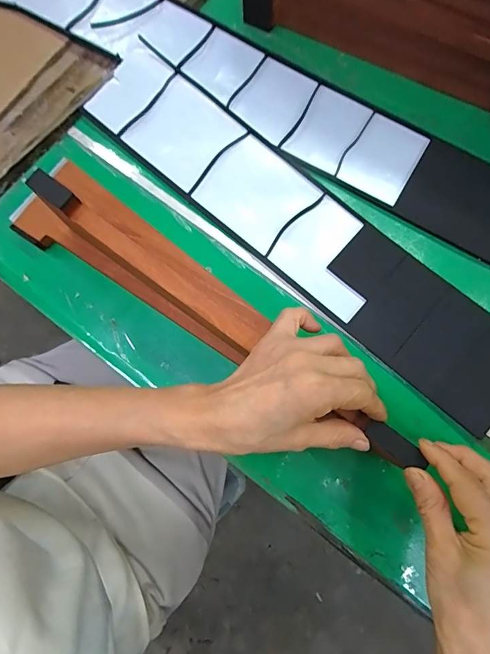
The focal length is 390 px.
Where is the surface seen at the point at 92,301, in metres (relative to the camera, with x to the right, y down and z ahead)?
(-0.139, -0.022, 0.372)

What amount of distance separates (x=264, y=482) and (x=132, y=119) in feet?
1.225

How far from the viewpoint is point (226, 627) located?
889mm

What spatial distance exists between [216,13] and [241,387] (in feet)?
1.500

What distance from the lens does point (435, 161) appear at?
1.251 ft

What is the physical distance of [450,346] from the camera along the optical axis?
0.333m

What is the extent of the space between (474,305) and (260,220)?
212mm

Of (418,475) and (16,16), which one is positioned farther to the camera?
(16,16)

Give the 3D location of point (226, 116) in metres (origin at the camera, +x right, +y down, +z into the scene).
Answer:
(-0.017, -0.213, 0.407)

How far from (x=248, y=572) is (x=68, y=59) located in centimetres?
100.6

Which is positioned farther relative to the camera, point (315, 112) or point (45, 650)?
point (315, 112)

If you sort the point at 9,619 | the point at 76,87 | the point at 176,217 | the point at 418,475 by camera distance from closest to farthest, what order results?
the point at 9,619
the point at 418,475
the point at 176,217
the point at 76,87

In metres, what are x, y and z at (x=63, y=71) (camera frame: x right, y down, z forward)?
(-0.190, -0.269, 0.436)

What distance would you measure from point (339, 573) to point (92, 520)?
75.4 cm

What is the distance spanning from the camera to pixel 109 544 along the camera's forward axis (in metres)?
0.375

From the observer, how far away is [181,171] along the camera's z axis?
0.391 metres

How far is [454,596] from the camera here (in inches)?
8.12

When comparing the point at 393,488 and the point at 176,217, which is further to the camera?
the point at 176,217

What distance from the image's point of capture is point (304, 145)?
1.306 ft

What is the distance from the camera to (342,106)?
0.408m

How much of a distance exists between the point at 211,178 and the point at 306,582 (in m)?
0.919

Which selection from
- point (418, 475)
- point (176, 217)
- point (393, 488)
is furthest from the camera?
point (176, 217)

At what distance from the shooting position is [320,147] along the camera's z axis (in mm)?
396
